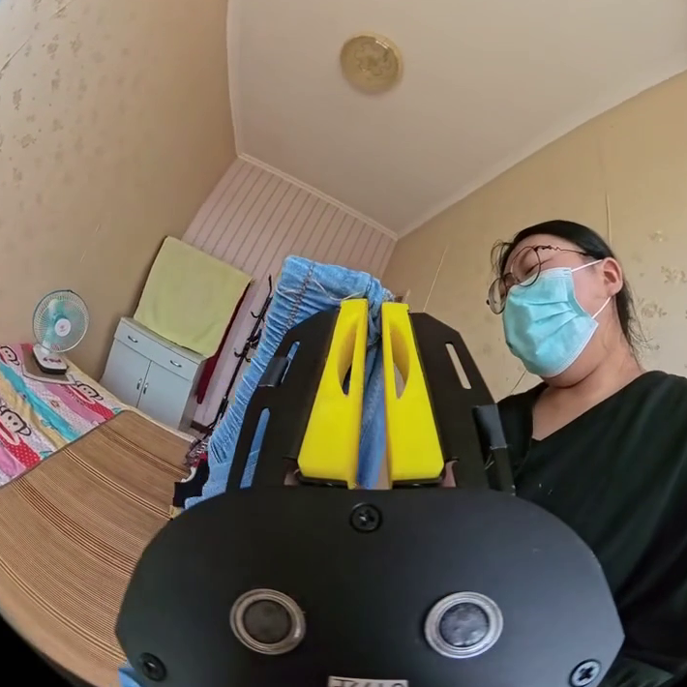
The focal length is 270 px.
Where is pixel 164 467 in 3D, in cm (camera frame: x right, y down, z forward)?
(-90.0, 63.9, 115.1)

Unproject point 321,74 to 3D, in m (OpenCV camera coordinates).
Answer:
(-0.253, -2.063, 1.454)

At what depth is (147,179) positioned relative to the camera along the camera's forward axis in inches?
64.50

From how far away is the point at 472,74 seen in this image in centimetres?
104.4

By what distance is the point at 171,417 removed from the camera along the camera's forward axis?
7.806 feet

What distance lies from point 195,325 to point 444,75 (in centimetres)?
303.7

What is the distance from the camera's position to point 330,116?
1.924 meters

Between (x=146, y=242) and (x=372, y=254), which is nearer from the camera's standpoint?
(x=146, y=242)

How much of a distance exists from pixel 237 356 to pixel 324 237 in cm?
184.2

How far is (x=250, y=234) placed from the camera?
3100 millimetres

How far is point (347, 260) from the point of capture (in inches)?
134.68

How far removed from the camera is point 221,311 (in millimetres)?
2671

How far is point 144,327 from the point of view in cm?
237.1

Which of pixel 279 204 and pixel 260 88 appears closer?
pixel 260 88

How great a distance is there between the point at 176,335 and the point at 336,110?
2618 millimetres

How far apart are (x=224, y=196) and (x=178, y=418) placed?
8.590 ft

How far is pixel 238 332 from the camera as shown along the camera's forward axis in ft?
9.606

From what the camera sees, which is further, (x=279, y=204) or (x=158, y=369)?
(x=279, y=204)

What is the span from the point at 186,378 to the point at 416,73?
3.168 meters

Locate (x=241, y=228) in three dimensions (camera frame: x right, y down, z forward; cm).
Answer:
(-129.7, -136.7, 306.5)

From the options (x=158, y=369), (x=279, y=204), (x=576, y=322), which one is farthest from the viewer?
(x=279, y=204)

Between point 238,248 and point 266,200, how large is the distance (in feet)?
2.421

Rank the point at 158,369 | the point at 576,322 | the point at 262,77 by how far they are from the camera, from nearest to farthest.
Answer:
the point at 576,322 → the point at 262,77 → the point at 158,369
